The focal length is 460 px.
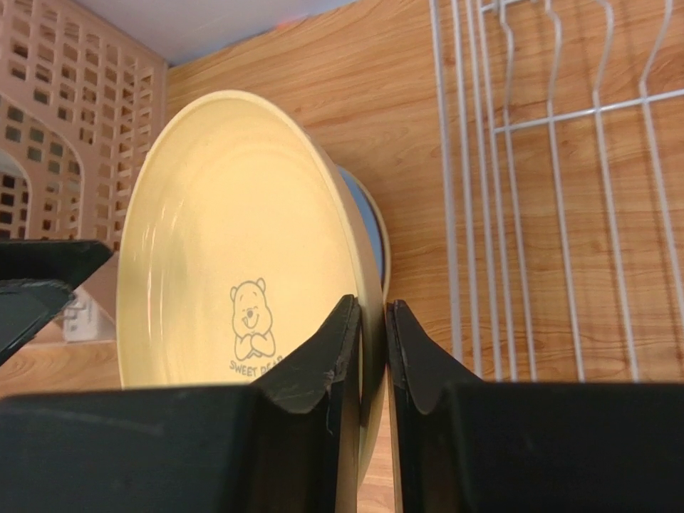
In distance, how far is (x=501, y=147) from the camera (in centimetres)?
34.9

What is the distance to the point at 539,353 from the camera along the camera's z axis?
1.030 ft

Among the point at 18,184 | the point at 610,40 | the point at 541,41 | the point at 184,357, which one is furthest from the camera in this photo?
the point at 18,184

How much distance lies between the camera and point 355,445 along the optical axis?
0.108 meters

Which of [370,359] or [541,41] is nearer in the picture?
[370,359]

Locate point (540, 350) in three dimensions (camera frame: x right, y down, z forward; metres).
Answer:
(0.140, 0.066, 0.314)

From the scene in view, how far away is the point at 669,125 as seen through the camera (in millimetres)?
295

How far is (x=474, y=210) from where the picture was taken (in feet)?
1.152

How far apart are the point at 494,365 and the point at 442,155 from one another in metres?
0.170

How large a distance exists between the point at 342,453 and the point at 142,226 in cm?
22.2

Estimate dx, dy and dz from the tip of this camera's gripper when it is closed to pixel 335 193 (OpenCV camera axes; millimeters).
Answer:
(-12, -36, -9)

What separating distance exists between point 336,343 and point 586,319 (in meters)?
0.261

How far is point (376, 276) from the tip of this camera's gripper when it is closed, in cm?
1.4

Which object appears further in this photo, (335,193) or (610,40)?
(610,40)

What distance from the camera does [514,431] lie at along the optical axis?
0.031 meters

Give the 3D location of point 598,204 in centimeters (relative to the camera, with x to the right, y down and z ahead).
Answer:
(18.1, -3.7, 31.0)

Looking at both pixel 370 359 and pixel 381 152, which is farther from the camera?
pixel 381 152

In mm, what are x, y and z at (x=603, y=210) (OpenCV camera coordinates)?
(183, -32, 307)

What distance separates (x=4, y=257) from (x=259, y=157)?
18.0 cm

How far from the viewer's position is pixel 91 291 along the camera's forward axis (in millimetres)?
441

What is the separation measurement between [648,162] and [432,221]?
6.23 inches

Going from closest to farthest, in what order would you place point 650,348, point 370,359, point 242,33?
point 370,359 → point 650,348 → point 242,33

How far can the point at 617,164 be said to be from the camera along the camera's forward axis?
12.11 inches

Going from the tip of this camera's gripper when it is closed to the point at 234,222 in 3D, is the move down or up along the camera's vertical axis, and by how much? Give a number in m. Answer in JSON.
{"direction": "up", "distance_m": 0.033}

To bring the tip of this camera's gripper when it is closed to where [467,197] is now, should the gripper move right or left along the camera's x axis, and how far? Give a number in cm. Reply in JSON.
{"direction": "right", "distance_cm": 7.7}

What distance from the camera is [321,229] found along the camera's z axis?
18.4 centimetres

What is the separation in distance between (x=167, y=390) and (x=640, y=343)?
329 millimetres
